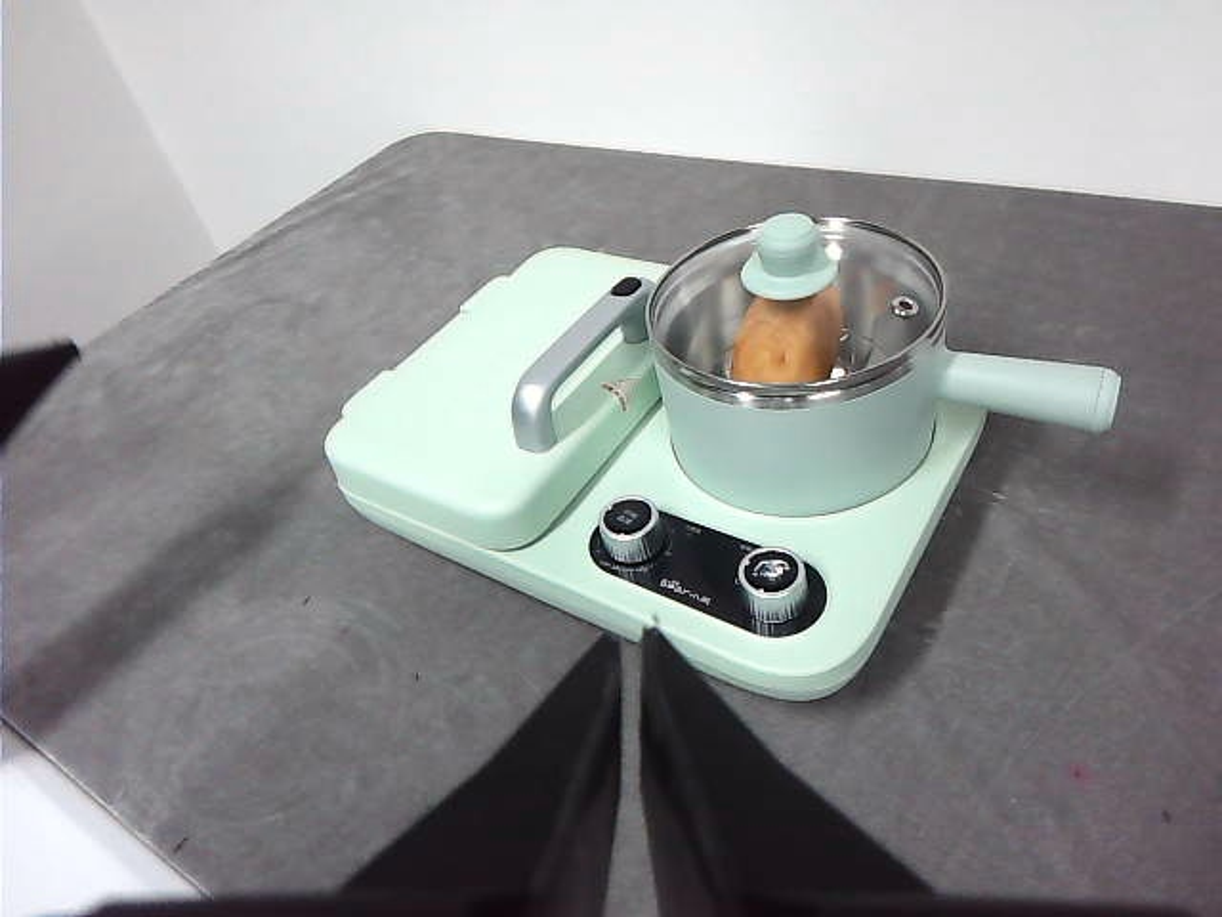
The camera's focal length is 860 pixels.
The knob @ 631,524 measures 3.4 centimeters across.
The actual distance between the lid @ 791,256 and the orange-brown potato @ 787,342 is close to 4.5 centimeters.
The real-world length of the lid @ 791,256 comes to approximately 15.3 centimeters.
